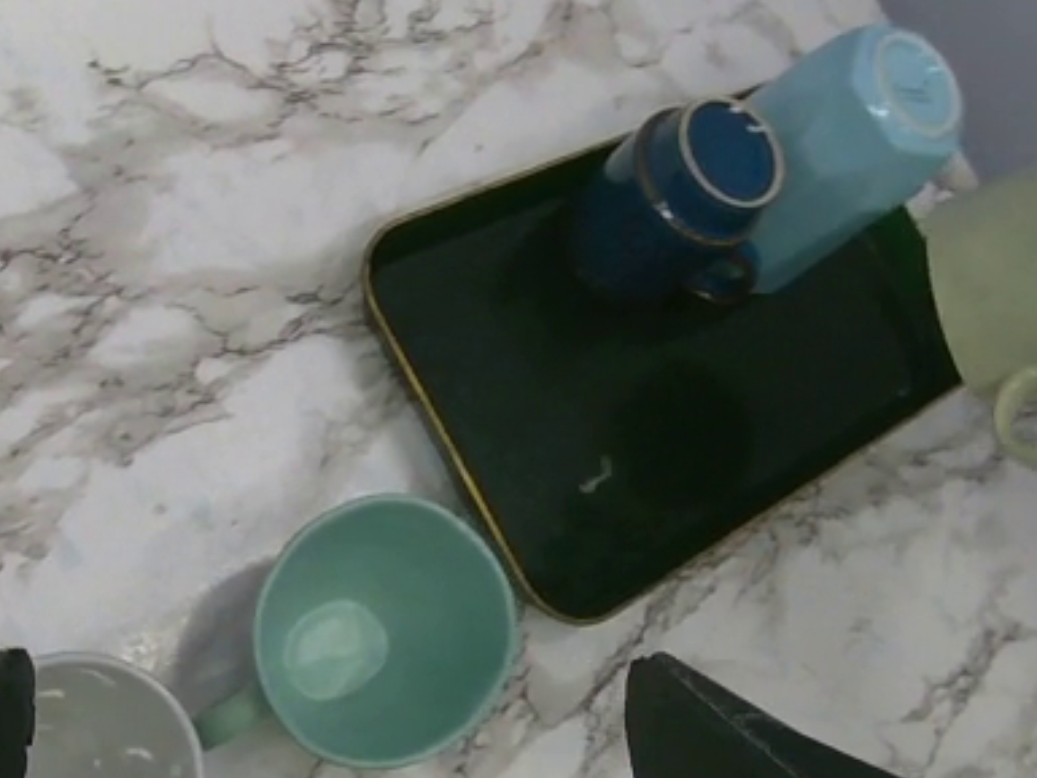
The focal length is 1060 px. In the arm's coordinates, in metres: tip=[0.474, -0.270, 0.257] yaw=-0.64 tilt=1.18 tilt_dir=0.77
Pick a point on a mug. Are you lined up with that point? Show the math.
Mug: pixel (661, 222)
Spot straight below the gripper: (128, 764)
Offset right in the picture ≈ 0.196 m
Offset up in the picture ≈ 0.217 m
Picture right, in the arm's axes = (cos(yaw), sin(yaw)) = (cos(-0.64), sin(-0.64)) = (0.802, -0.597)
Picture up, in the arm's axes = (-sin(yaw), cos(yaw)) = (0.597, 0.802)
Move = offset right · picture right + offset up · picture up = 0.196 · (0.802, -0.597) + 0.217 · (0.597, 0.802) = (0.287, 0.057) m
New position = tip + move = (0.474, -0.270) + (0.287, 0.057) = (0.761, -0.213) m
Length of the move = √(0.287² + 0.057²) = 0.293 m
Lined up (within 0.02 m)? 0.293 ≥ 0.02, so no
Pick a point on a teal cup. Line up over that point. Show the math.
Teal cup: pixel (383, 639)
Spot straight below the gripper: (128, 764)
Offset right in the picture ≈ 0.101 m
Offset up in the picture ≈ 0.052 m
Picture right, in the arm's axes = (cos(yaw), sin(yaw)) = (cos(-0.64), sin(-0.64)) = (0.802, -0.597)
Picture up, in the arm's axes = (-sin(yaw), cos(yaw)) = (0.597, 0.802)
Move = offset right · picture right + offset up · picture up = 0.101 · (0.802, -0.597) + 0.052 · (0.597, 0.802) = (0.112, -0.019) m
New position = tip + move = (0.474, -0.270) + (0.112, -0.019) = (0.586, -0.289) m
Length of the move = √(0.112² + (-0.019)²) = 0.114 m
Lined up before the move (within 0.02 m)? 0.114 ≥ 0.02, so no
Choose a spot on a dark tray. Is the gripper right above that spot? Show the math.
Dark tray: pixel (612, 437)
Spot straight below the gripper: (128, 764)
Offset right in the picture ≈ 0.211 m
Offset up in the picture ≈ 0.151 m
Picture right, in the arm's axes = (cos(yaw), sin(yaw)) = (cos(-0.64), sin(-0.64)) = (0.802, -0.597)
Picture up, in the arm's axes = (-sin(yaw), cos(yaw)) = (0.597, 0.802)
Move = offset right · picture right + offset up · picture up = 0.211 · (0.802, -0.597) + 0.151 · (0.597, 0.802) = (0.259, -0.005) m
New position = tip + move = (0.474, -0.270) + (0.259, -0.005) = (0.733, -0.275) m
Length of the move = √(0.259² + (-0.005)²) = 0.259 m
Lined up (within 0.02 m)? 0.259 ≥ 0.02, so no
